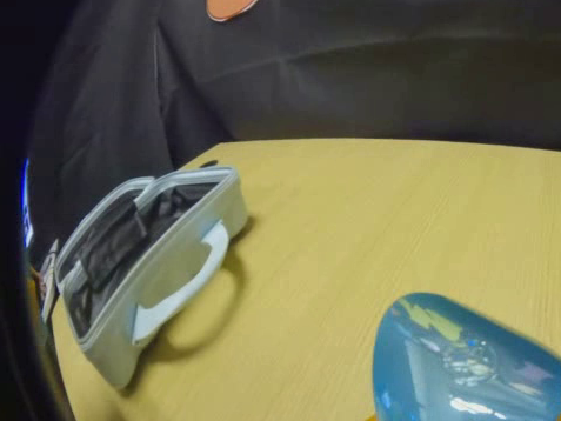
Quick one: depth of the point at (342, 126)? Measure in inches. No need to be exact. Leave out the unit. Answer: 29
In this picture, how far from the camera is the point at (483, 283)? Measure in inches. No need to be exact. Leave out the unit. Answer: 11
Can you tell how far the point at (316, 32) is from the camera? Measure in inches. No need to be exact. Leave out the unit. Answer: 26
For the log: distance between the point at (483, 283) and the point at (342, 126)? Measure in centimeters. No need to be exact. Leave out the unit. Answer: 53
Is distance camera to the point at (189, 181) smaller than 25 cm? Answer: No.
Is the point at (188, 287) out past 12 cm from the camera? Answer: Yes.
